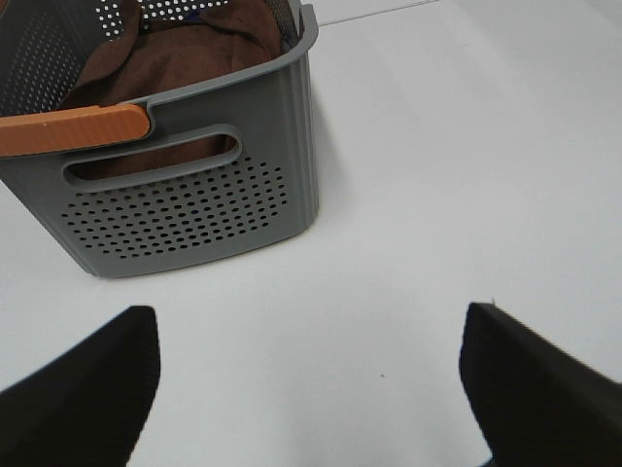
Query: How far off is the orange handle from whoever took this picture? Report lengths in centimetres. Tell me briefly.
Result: Depth: 28.6 cm.
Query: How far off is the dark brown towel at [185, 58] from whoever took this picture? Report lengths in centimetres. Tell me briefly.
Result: Depth: 44.6 cm.
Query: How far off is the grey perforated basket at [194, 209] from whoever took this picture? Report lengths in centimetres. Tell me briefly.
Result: Depth: 37.5 cm.
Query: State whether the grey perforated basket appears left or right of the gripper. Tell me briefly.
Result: left
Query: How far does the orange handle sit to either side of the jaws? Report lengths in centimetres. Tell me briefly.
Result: 13.7 cm left to line up with the orange handle.
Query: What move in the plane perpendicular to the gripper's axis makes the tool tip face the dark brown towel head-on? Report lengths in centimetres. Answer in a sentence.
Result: Jog 10.9 cm left and 4.7 cm up.
